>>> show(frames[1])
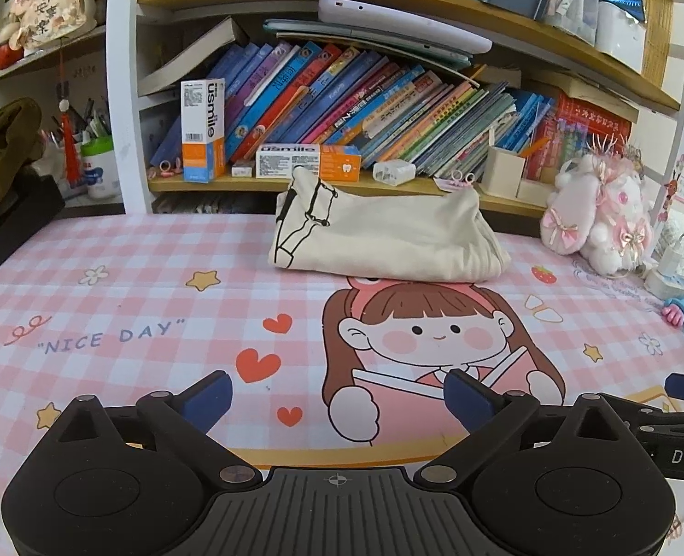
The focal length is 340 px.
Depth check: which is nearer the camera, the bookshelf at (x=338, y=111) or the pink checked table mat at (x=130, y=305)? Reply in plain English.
The closer one is the pink checked table mat.

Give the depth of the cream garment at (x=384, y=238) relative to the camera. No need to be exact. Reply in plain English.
It's 34 cm away.

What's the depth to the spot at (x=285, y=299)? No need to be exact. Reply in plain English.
31 cm.

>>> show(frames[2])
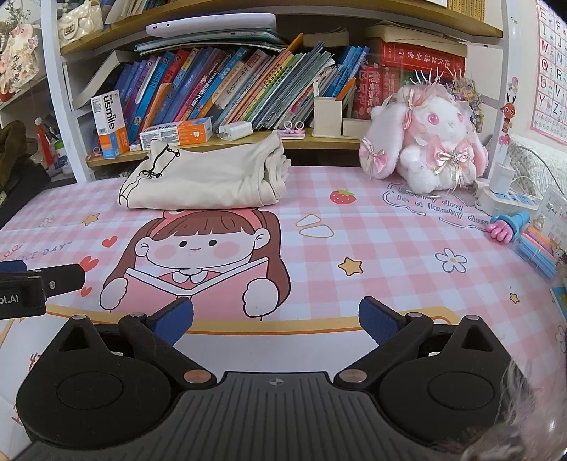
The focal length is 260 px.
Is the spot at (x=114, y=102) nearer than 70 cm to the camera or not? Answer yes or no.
yes

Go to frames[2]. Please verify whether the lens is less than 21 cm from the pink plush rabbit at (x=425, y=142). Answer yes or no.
no

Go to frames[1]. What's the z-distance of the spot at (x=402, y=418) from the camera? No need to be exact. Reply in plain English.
Roughly 21 cm from the viewpoint.

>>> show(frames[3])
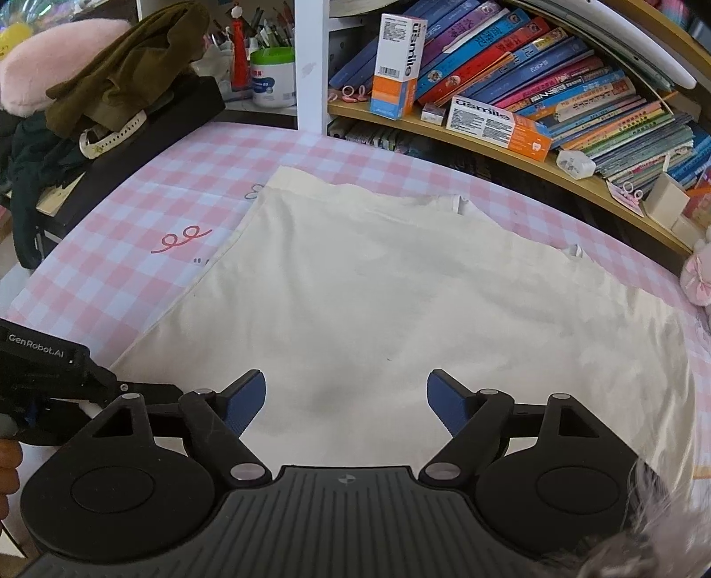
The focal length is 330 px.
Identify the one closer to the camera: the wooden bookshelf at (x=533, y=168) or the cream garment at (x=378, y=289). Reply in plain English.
The cream garment.

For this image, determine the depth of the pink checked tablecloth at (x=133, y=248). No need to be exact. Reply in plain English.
Depth: 28 cm.

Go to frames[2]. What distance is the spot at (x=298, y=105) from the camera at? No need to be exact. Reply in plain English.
That's 47 cm.

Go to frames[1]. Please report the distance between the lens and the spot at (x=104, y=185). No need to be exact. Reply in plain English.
I'd say 47 cm.

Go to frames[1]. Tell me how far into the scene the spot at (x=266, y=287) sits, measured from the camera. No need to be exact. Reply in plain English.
Close to 32 cm.

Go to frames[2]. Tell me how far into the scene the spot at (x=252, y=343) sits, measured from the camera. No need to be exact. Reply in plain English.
Somewhere near 20 cm.

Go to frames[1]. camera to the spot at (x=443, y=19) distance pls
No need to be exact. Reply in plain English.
Maybe 37 cm.

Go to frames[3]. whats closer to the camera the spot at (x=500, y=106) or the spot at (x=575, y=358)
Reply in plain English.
Looks like the spot at (x=575, y=358).

